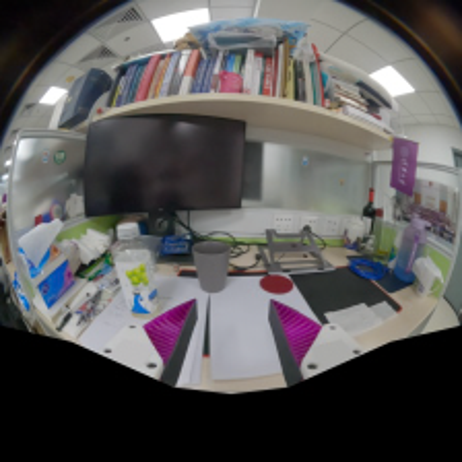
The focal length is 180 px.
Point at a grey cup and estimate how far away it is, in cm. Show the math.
Pixel: (211, 258)
Opposite edges: (196, 267), (227, 267)
Size in pixels = 227 - 196 = 31 px
Actual size ≈ 6.6 cm
Distance from the camera = focal length · actual size / size in pixels = 180 · 6.6 / 31 = 38.3 cm
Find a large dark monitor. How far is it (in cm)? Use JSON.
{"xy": [141, 161], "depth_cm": 47.4}
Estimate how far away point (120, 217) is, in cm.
66.1
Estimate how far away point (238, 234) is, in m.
0.713
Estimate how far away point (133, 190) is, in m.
0.492
